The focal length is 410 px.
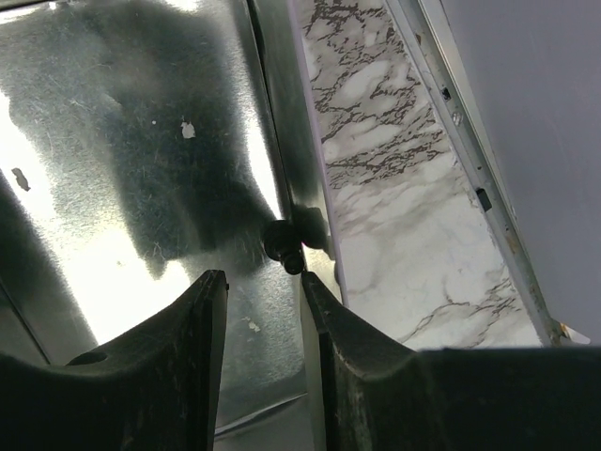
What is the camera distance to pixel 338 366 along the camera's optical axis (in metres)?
0.07

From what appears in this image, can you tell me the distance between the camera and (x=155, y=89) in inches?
5.37

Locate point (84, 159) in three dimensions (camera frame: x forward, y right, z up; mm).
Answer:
(137, -75, 23)

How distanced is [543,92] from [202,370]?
18.5 cm

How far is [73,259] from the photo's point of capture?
148mm

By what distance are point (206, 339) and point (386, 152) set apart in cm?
11.0

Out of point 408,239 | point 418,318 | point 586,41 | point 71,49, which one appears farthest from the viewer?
point 418,318

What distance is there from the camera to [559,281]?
0.28m

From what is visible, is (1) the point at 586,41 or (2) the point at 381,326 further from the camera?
(2) the point at 381,326

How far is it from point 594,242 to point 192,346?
226 millimetres

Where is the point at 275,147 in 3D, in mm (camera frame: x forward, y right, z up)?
(156, -10, 30)

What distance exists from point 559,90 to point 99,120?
18.5cm

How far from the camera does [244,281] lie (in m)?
0.17

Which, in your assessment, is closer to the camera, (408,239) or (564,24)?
(564,24)

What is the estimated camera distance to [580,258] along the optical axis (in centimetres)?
24.5

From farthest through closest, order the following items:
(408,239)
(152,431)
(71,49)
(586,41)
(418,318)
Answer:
(418,318) > (408,239) > (586,41) > (71,49) > (152,431)

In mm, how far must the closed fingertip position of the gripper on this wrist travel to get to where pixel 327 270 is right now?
25

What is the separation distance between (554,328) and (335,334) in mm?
313

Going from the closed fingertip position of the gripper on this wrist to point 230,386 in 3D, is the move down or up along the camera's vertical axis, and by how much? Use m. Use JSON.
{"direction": "down", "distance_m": 0.057}

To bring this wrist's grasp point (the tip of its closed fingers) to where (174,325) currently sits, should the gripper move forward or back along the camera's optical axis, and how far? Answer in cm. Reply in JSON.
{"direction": "back", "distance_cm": 5.7}

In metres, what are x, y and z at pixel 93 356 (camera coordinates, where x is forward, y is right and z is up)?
(0.073, -0.038, -0.024)

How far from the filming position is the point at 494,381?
0.109 ft

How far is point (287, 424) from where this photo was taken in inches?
7.67

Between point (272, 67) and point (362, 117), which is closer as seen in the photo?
point (272, 67)

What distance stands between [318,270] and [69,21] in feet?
0.39

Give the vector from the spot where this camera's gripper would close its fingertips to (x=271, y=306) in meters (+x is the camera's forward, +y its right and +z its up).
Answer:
(0.034, 0.001, -0.017)

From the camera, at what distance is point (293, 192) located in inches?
6.37
